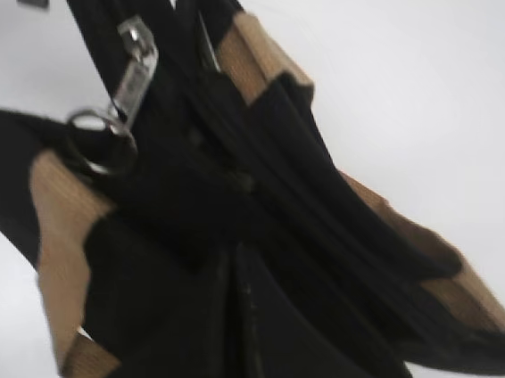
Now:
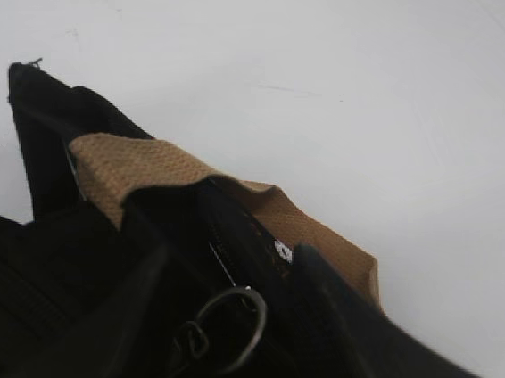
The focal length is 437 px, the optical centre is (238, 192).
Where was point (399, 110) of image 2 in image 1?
[396, 47]
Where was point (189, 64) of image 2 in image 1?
out of view
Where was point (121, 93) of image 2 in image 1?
out of view
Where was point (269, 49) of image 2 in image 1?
out of view
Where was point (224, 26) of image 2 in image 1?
out of view
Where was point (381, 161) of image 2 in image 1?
[373, 95]
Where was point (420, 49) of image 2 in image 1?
out of view
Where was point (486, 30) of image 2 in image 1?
out of view
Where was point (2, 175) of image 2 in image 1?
out of view
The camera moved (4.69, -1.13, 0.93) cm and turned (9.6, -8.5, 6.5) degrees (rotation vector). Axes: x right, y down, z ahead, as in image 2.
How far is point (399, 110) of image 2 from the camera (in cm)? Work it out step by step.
Match in image 1: (396, 47)
Lens distortion: small
With the camera's turn undone = (396, 47) rotated by (-9.6, 8.5, -6.5) degrees = (451, 97)
Shift in x = 451 - 399 = 52 px
Pixels from centre = 451 - 238 = 213 px
Depth = (focal length * move right - pixels from centre * move ahead) / shift = (437 * 4.69 - 213 * 0.93) / 52 = (2049.53 - 198.09) / 52 = 1851.44 / 52 = 35.6 cm
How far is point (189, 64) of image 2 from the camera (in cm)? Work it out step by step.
Match in image 1: out of view, so can't triangulate
Depth by eye ≈ 37.5 cm
